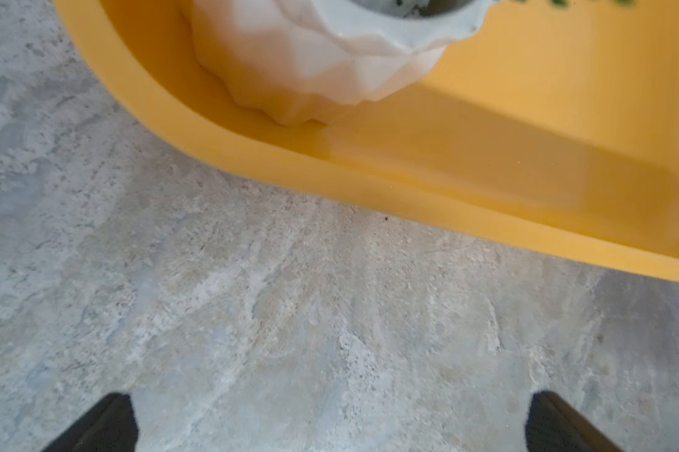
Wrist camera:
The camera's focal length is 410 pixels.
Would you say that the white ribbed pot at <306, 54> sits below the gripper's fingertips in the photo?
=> No
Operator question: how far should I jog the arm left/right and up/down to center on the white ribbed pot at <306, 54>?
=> 0.007 meters to the left; 0.067 meters up
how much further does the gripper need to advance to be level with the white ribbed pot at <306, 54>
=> Roughly 0.041 meters
